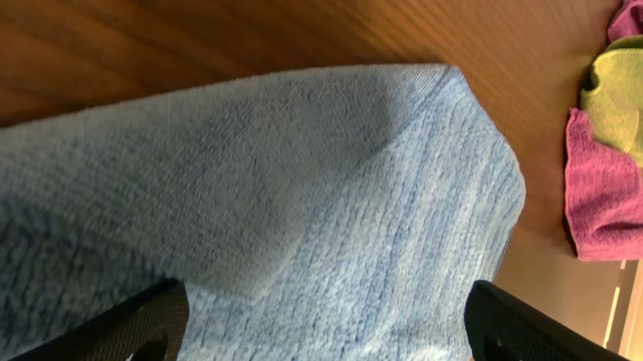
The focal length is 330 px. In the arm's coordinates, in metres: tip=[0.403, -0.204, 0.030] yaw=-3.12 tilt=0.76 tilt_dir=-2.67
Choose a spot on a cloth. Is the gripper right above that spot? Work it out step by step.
Cloth: pixel (308, 190)
Going straight down, the gripper lands at: (263, 262)
Gap right in the picture ≈ 0.022 m
Gap up in the picture ≈ 0.025 m
Picture right, in the arm's axes = (cos(yaw), sin(yaw)) = (cos(-3.12), sin(-3.12)) = (-1.000, -0.022)
Picture up, in the arm's axes = (-sin(yaw), cos(yaw)) = (0.022, -1.000)
Move = gap right · picture right + gap up · picture up = 0.022 · (-1.000, -0.022) + 0.025 · (0.022, -1.000) = (-0.021, -0.025) m
Target = tip + move = (0.403, -0.204) + (-0.021, -0.025) = (0.382, -0.229) m
Length of the move = √((-0.021)² + (-0.025)²) = 0.033 m
Lined up (within 0.02 m)? 0.033 ≥ 0.02, so no
